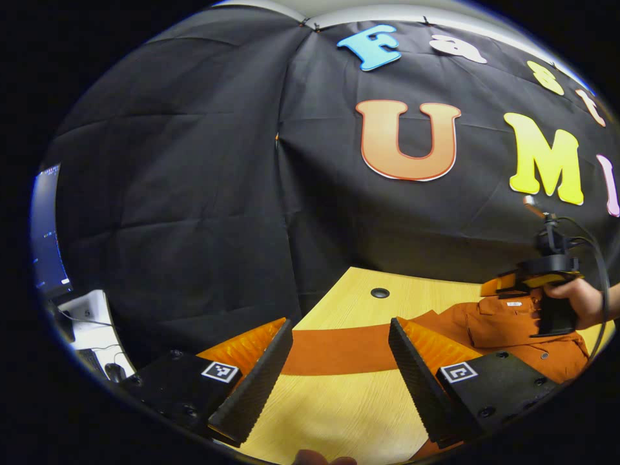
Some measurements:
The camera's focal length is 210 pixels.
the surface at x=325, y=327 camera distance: 39.4 centimetres.
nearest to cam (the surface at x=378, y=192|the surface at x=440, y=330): The surface at x=440, y=330.
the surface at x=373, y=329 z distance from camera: 36.9 centimetres.
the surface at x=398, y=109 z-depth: 48.4 centimetres.
